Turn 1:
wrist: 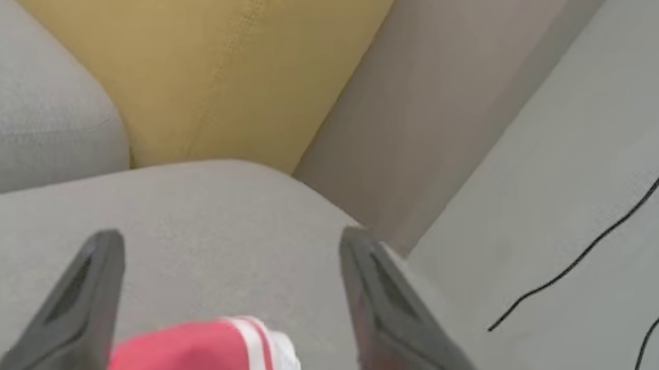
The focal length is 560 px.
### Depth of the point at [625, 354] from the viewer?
approximately 95.7 cm

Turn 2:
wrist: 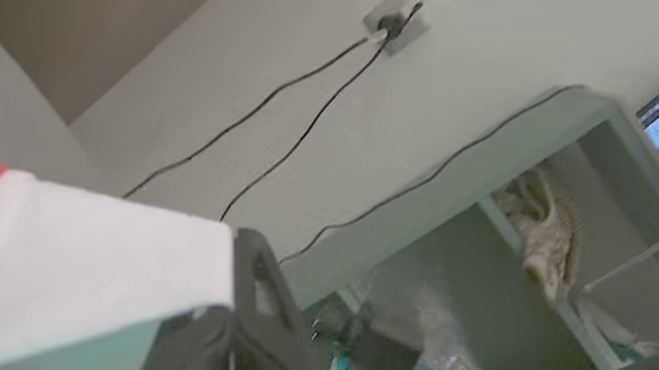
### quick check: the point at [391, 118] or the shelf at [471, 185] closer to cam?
the shelf at [471, 185]

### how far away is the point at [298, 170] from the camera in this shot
approximately 107.7 cm

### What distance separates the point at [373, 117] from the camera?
approximately 105.7 cm

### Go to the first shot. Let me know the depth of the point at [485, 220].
approximately 102.8 cm

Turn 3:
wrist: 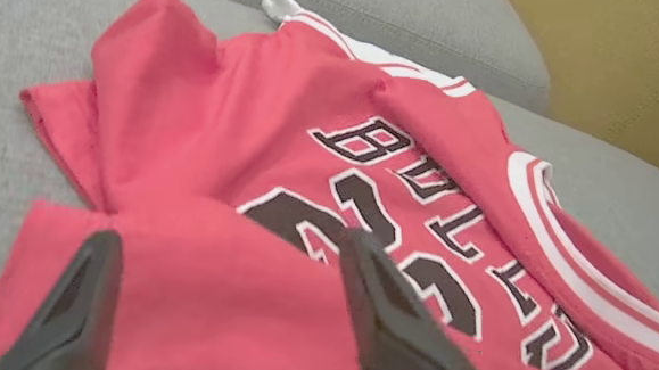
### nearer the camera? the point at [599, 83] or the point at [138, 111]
the point at [138, 111]

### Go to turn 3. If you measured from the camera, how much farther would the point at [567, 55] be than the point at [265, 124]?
approximately 55.5 cm

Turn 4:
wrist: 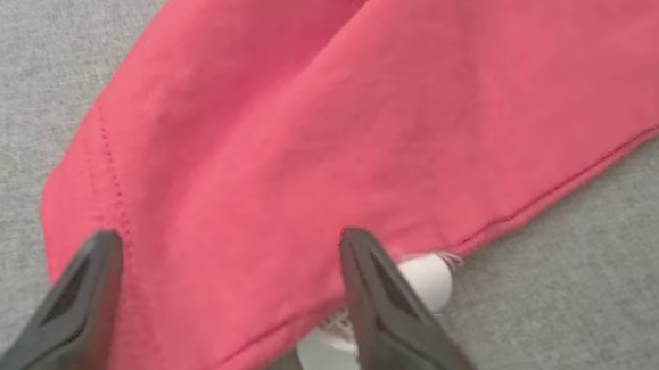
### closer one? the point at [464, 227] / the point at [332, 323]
the point at [332, 323]

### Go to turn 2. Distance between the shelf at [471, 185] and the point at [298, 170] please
approximately 33.7 cm

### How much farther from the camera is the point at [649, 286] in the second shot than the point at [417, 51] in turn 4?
96.1 cm

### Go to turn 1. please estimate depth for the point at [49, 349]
approximately 7.1 cm

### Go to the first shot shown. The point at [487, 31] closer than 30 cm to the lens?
no

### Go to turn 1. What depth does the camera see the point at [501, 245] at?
approximately 102.2 cm

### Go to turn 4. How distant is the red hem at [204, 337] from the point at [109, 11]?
approximately 13.1 cm

